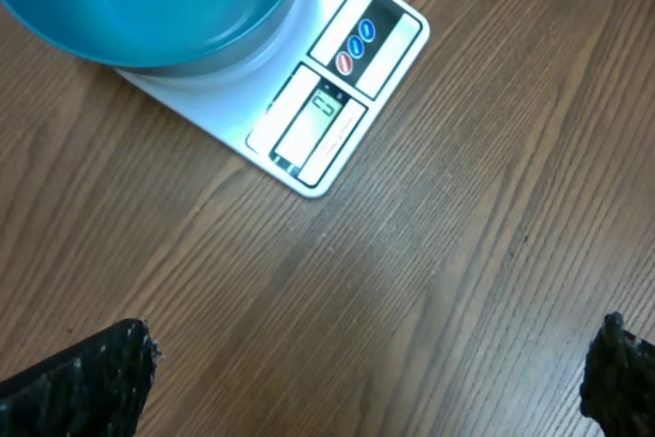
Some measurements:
To bring the fingertips to the round blue TARE button at (354, 44), the gripper must move 1.5 centimetres left, 2.1 centimetres up and 25.2 centimetres forward.
Distance from the fingertips to the white scale at (292, 103): 23.1 centimetres.
